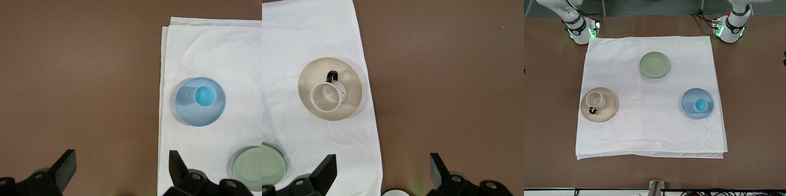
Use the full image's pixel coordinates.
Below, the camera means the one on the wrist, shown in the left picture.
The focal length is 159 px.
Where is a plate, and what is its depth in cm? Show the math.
Location: (186, 113)
Edge pixels: (174, 101), (225, 101)
Apparent size = 225 - 174 = 51 px
True size ≈ 19.7 cm
Depth = focal length × true size / apparent size = 159 × 19.7 / 51 = 61.4 cm
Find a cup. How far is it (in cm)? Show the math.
Location: (204, 96)
Edge pixels: (203, 85), (203, 106)
Apparent size = 106 - 85 = 21 px
True size ≈ 8.1 cm
Depth = focal length × true size / apparent size = 159 × 8.1 / 21 = 61.3 cm
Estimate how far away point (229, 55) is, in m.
0.606
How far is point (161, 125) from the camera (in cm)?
66.0
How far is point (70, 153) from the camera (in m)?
0.139
